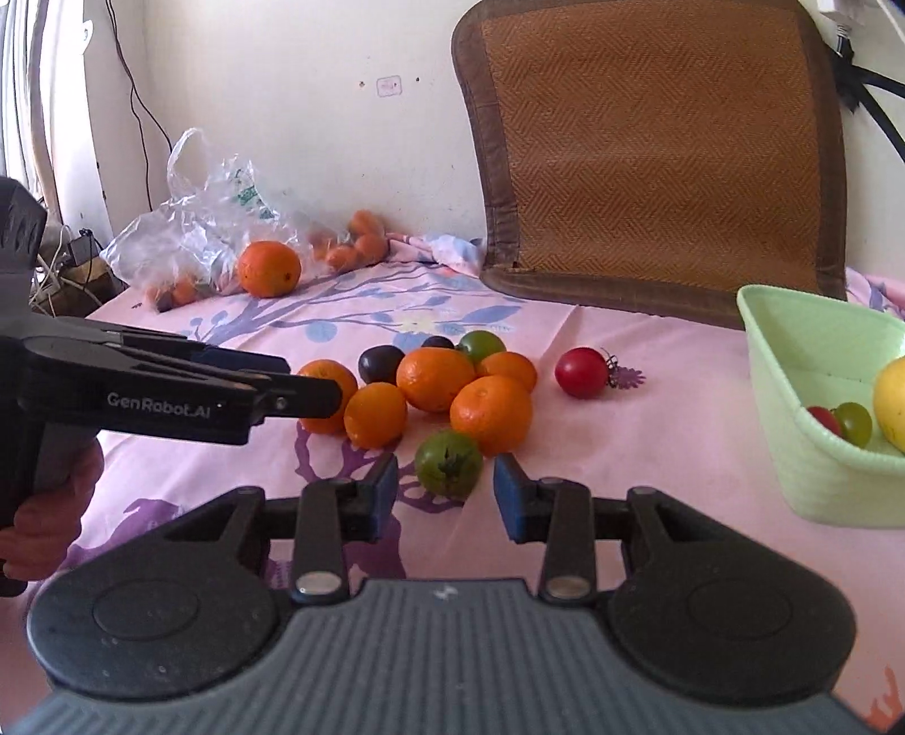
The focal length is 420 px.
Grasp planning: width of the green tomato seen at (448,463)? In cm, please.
2.7cm
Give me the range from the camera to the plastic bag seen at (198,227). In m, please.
0.460m
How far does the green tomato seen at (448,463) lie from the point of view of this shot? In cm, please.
16.3cm
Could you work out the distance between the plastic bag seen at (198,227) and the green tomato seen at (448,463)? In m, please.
0.484m
